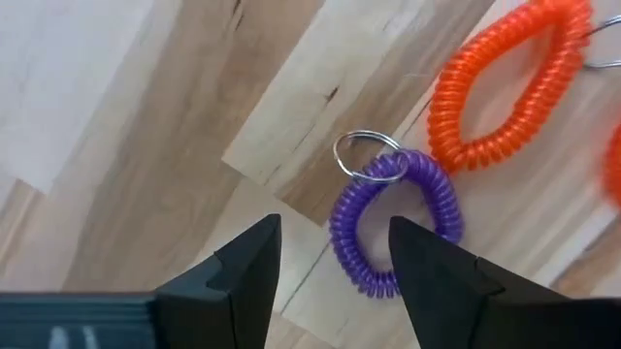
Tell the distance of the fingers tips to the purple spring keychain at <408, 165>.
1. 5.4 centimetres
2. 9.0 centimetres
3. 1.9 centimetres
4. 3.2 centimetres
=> 4
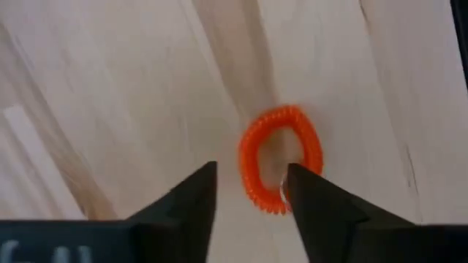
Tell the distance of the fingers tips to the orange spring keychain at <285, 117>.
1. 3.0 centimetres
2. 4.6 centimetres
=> 1
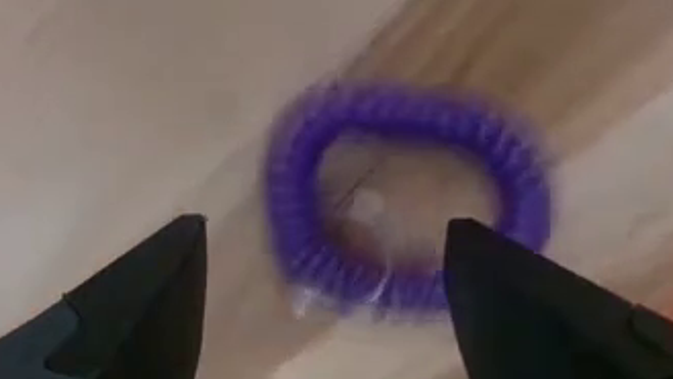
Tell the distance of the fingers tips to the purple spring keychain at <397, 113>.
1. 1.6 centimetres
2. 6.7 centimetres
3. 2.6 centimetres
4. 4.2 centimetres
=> 3
